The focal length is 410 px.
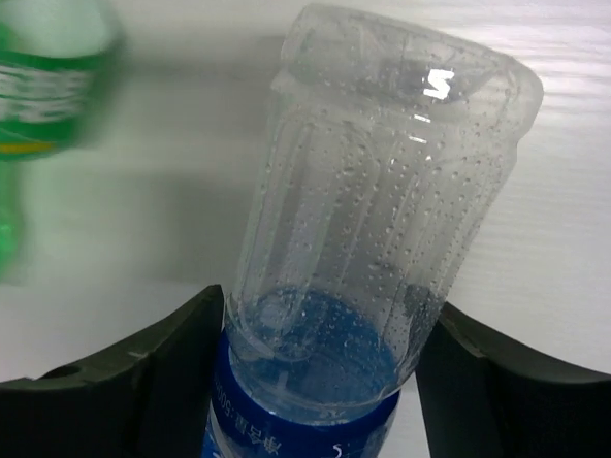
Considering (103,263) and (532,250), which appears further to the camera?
(103,263)

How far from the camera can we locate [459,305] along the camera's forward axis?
0.16 meters

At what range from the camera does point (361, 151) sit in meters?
0.13

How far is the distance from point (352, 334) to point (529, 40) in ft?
0.35

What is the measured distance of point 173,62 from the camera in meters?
0.14

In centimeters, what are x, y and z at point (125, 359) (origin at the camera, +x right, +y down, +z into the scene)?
(-3.7, 2.7, 8.3)

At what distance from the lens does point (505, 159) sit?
0.452 feet

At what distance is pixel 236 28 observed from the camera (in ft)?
0.45

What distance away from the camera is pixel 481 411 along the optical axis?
0.08 meters

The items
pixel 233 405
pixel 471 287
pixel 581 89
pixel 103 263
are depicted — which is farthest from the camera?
pixel 103 263

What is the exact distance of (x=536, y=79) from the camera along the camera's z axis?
5.10 inches

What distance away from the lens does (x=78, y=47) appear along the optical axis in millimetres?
142

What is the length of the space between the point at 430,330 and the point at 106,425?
81 millimetres

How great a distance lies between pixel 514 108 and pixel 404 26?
0.150ft

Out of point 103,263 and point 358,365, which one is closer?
point 358,365

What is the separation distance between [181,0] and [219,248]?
0.294 ft

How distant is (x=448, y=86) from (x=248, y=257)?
9.6 cm

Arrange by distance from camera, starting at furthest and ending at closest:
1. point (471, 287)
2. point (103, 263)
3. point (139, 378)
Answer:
point (103, 263), point (471, 287), point (139, 378)

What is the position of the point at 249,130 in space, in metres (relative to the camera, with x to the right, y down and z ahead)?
(-0.020, -0.036, 0.148)

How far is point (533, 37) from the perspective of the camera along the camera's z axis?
126mm

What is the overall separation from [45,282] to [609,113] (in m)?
0.23

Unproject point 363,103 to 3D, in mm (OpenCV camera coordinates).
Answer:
(20, -42, 135)
